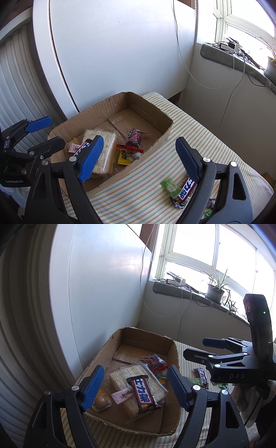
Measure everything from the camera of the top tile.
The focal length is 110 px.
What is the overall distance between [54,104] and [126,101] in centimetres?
29.1

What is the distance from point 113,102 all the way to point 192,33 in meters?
0.515

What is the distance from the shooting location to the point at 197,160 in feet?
0.225

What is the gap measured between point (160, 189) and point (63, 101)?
30.0 centimetres

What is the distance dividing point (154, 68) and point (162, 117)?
227mm

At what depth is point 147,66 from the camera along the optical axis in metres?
0.352

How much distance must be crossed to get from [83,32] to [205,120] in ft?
2.413

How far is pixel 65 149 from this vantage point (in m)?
0.215

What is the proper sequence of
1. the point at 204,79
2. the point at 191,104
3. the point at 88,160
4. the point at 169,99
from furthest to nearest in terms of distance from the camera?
the point at 169,99
the point at 191,104
the point at 204,79
the point at 88,160

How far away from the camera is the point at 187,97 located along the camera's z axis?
658 millimetres

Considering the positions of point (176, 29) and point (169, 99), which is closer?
point (176, 29)

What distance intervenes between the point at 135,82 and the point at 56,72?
25.8 cm

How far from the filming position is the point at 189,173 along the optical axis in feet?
0.231

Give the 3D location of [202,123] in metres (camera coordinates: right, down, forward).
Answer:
(0.429, 0.076, 0.618)

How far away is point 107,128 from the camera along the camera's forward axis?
0.275 m

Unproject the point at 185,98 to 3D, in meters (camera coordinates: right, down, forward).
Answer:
(0.322, -0.093, 0.678)

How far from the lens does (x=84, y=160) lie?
70mm

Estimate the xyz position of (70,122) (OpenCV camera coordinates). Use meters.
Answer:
(-0.165, 0.027, 0.224)

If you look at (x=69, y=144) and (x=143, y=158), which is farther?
(x=69, y=144)

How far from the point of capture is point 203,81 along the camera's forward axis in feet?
1.657

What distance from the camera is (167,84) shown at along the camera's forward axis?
48.9cm

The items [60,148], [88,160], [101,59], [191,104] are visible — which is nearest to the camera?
[88,160]

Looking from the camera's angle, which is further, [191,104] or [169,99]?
[169,99]
